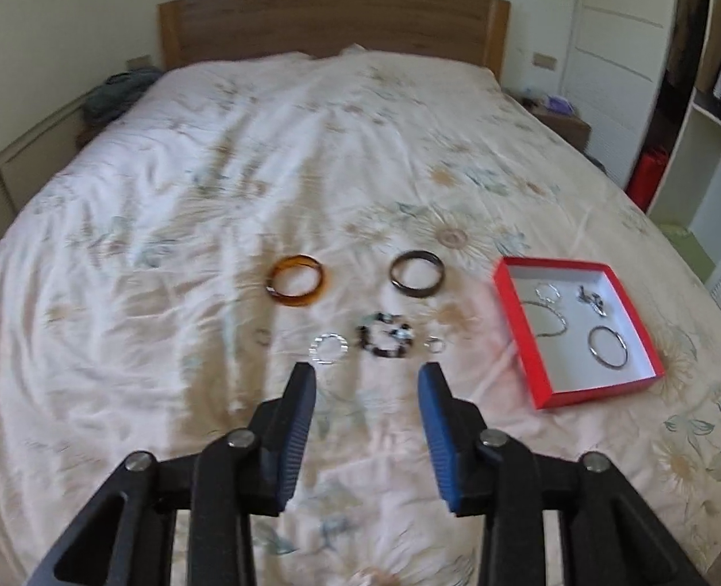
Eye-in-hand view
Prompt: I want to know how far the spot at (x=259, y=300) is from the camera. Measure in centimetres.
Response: It's 42.4 centimetres away.

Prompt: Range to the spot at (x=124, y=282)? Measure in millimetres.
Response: The camera is 409 millimetres from the spot at (x=124, y=282).

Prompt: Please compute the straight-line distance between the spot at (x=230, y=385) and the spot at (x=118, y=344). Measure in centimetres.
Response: Just about 15.8 centimetres.

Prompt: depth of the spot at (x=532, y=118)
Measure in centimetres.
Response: Close to 115.0 centimetres.

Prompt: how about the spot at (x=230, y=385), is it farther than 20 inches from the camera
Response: No.

